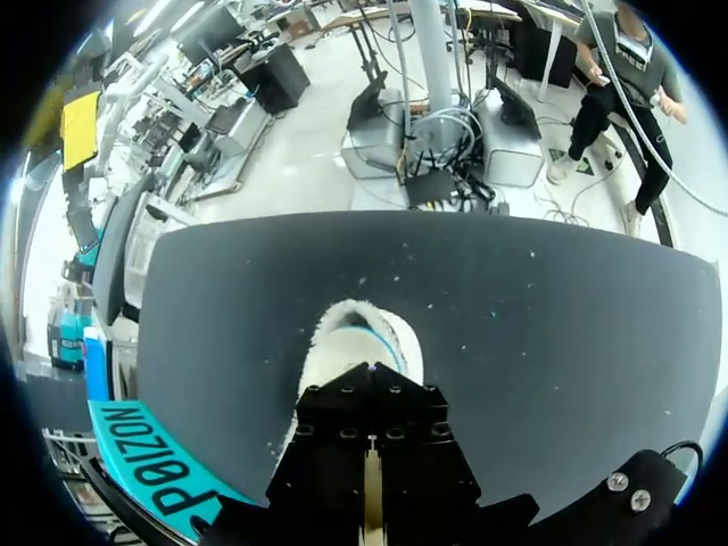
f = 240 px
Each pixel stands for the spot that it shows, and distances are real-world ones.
1. Can you measure the spot at pixel column 379, row 280 to the spot at pixel column 211, row 201?
75.3 inches
2. Farther one, the spot at pixel column 379, row 280 or the spot at pixel column 291, row 123?
the spot at pixel column 291, row 123
3. closer one? the spot at pixel column 211, row 201 / the spot at pixel column 529, row 155
the spot at pixel column 529, row 155
4. What depth would a depth sensor at the camera report for the spot at pixel column 481, row 97?
28.9 inches
5. Please tell me whether the spot at pixel column 490, row 211 or the spot at pixel column 218, row 361 is farther from the camera.
the spot at pixel column 490, row 211
6. How far off is the spot at pixel column 291, row 123 from the spot at pixel column 529, row 155?
63.6 inches
